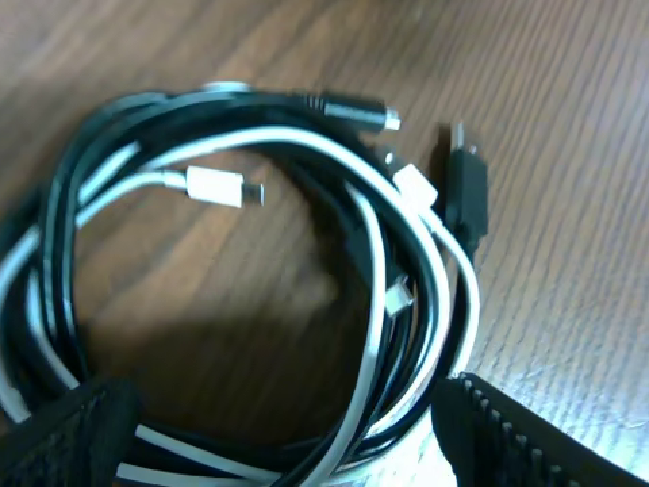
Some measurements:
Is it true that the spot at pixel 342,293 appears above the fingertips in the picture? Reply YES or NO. YES
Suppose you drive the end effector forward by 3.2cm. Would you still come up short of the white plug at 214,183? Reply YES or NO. YES
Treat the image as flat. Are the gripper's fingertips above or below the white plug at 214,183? below
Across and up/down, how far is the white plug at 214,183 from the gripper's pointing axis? left by 2.3cm, up by 2.8cm
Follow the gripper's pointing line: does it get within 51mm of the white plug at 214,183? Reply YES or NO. YES
